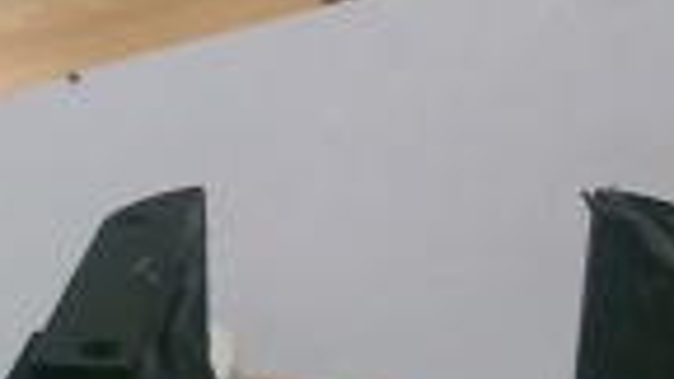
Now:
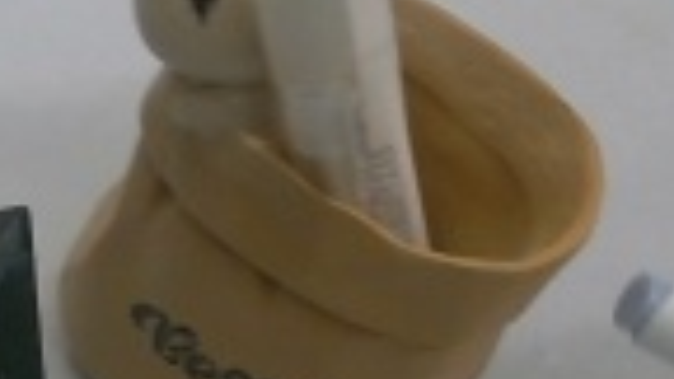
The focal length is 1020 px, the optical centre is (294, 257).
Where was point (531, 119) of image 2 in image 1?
out of view
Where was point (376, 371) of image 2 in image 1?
out of view
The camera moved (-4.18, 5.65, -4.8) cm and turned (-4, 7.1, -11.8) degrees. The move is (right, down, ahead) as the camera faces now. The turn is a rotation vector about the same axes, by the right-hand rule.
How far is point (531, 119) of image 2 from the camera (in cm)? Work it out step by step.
In image 1: out of view, so can't triangulate
Estimated depth ≈ 19.1 cm
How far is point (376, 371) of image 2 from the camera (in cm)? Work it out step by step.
In image 1: out of view, so can't triangulate
Estimated depth ≈ 16.7 cm
